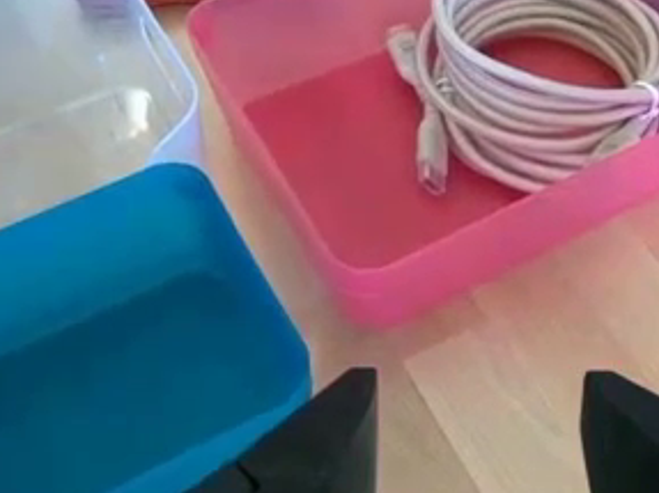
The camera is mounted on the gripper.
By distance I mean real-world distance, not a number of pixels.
The estimated distance from point [632, 193] to point [304, 108] is 7.4 inches.
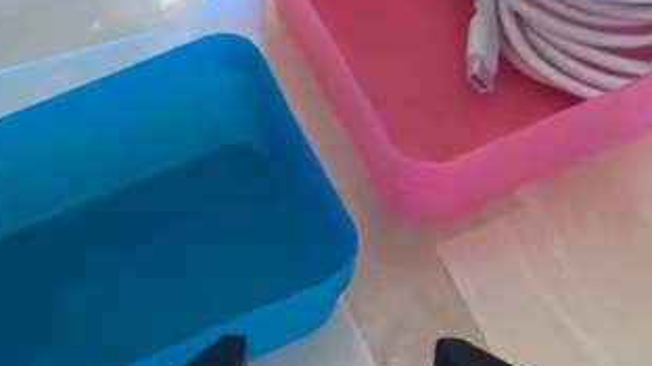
The estimated distance from point [293, 176] to point [26, 189] is 5.0 inches.
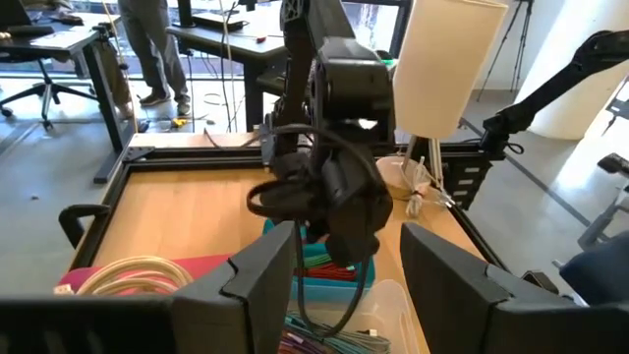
The estimated distance from point [56, 144] to point [104, 67] is 30.6 inches.
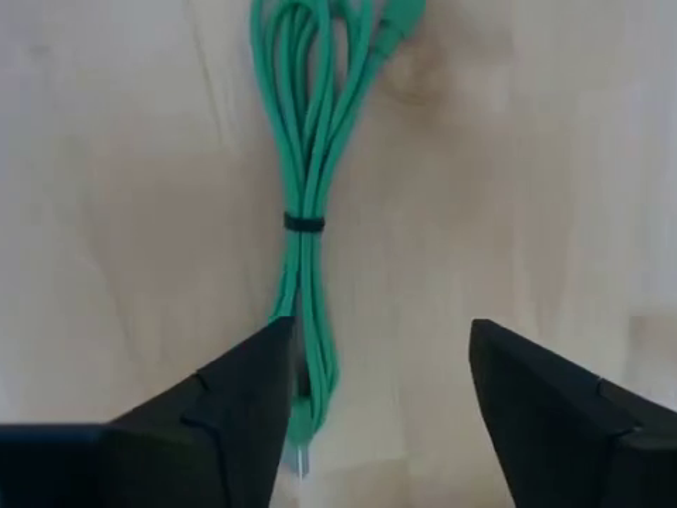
The estimated distance from point [384, 179] to point [26, 366] is 5.7 inches.
